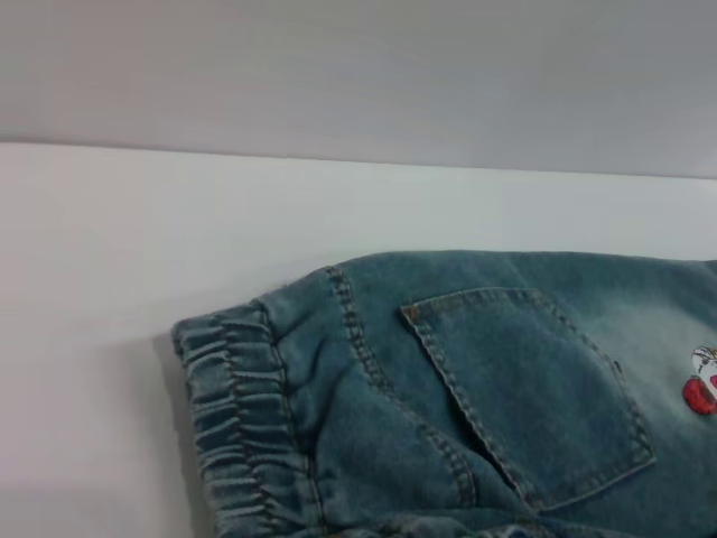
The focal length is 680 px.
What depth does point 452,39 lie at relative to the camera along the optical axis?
372 mm

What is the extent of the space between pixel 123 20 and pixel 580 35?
0.257 metres

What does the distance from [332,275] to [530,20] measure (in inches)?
7.06

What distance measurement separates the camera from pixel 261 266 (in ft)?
1.171

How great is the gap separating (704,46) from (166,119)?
1.124 feet

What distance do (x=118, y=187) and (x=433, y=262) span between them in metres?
0.177

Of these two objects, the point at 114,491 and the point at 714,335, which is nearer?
the point at 114,491

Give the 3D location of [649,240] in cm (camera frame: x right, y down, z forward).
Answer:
(25.1, -2.7, 57.8)

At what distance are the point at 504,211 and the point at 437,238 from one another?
0.083 meters

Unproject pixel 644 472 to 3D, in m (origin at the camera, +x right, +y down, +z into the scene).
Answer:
(0.156, 0.106, 0.365)

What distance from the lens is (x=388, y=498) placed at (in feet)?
0.937

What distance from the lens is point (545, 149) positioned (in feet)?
1.664

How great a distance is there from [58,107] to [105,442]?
163 millimetres

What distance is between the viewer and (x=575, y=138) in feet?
1.662

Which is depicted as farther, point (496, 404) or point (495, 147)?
point (495, 147)

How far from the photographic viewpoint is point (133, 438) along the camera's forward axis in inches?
10.75

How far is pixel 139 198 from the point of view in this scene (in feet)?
1.141

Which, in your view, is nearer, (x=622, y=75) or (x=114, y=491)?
(x=114, y=491)

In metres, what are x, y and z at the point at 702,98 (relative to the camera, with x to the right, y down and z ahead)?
(0.256, -0.127, 0.501)

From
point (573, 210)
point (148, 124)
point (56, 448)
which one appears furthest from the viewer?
point (573, 210)

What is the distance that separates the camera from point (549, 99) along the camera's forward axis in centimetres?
45.1

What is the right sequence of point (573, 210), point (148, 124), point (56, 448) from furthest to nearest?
point (573, 210) → point (148, 124) → point (56, 448)

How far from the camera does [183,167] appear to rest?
0.375m
